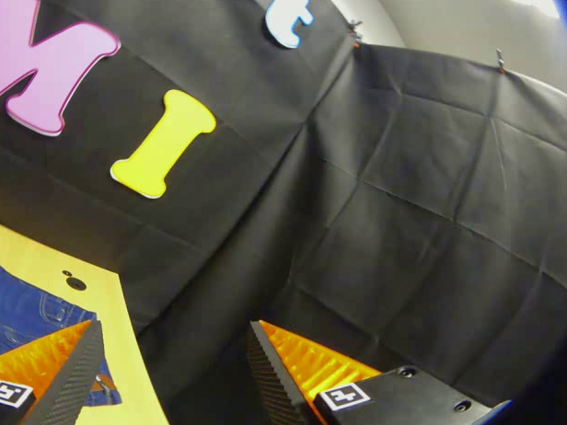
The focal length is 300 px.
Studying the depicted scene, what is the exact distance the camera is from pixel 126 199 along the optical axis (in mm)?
649

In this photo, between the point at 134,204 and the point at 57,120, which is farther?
the point at 134,204

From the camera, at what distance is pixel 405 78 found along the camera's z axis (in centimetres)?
83.4

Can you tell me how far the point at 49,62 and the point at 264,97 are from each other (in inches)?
21.77

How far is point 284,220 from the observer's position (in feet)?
3.04

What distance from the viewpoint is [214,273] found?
3.023 ft

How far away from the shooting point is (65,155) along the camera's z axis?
0.49 m

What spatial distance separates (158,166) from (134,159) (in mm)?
67

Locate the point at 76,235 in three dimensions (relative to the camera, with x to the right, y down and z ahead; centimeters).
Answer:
(-51.8, 7.6, 61.5)

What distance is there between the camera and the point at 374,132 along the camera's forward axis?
85.9 centimetres

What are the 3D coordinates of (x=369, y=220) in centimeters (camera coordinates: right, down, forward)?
(25.3, 2.8, 83.2)

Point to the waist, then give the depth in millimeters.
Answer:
(52, 314), 434 millimeters

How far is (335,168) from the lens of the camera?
2.860 feet

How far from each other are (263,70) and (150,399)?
923 mm

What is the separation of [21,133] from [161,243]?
51.6 centimetres

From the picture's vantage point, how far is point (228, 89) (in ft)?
2.20

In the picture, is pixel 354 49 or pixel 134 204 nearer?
pixel 134 204

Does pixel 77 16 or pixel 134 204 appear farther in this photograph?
pixel 134 204
